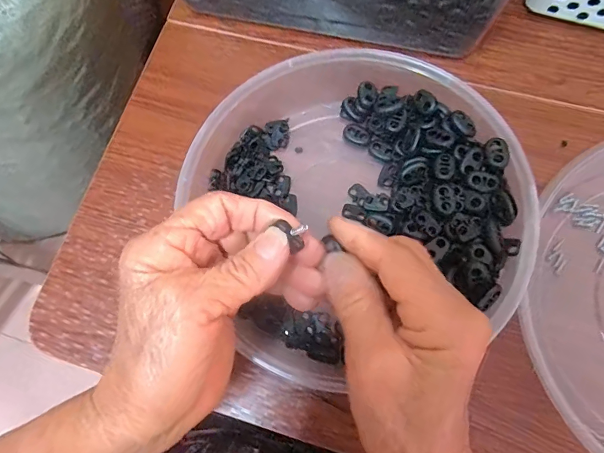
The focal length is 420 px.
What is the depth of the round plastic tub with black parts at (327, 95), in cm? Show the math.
Endpoints: (173, 206), (538, 206)
Actual size ~ 25.0 cm
Size in the image = 538 - 173 = 365 px
Distance = focal length * actual size / size in the image = 420 * 25.0 / 365 = 28.8 cm
